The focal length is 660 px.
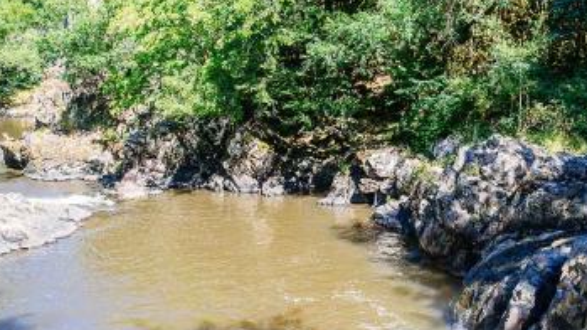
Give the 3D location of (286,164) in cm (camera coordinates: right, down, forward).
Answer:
(-25, -2, 2856)

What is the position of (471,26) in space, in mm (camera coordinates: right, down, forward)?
(6585, -5111, 23974)

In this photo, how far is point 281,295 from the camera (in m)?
16.8

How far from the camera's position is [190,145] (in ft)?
100.0

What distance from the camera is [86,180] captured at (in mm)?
31917

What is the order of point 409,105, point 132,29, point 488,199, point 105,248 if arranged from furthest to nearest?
point 132,29, point 409,105, point 105,248, point 488,199

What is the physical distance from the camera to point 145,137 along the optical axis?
1223 inches

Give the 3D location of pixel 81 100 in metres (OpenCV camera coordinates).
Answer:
(-11.59, -3.51, 38.10)

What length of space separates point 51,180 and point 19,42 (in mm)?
27898

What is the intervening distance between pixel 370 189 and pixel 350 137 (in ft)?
9.53

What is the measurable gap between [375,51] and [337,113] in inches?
123

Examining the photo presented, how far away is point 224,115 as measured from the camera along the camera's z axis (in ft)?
97.0

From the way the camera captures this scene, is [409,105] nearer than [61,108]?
Yes

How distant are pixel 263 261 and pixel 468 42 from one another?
11.5 meters

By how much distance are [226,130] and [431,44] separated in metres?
10.0

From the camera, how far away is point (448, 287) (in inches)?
656

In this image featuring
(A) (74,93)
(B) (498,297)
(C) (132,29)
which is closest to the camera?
(B) (498,297)

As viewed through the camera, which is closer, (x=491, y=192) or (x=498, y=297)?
(x=498, y=297)

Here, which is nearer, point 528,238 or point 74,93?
point 528,238

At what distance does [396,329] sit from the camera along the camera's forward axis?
14.4 m

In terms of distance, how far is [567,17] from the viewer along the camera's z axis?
22.4 m

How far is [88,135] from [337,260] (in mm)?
21394

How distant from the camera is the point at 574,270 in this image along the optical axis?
11918 mm
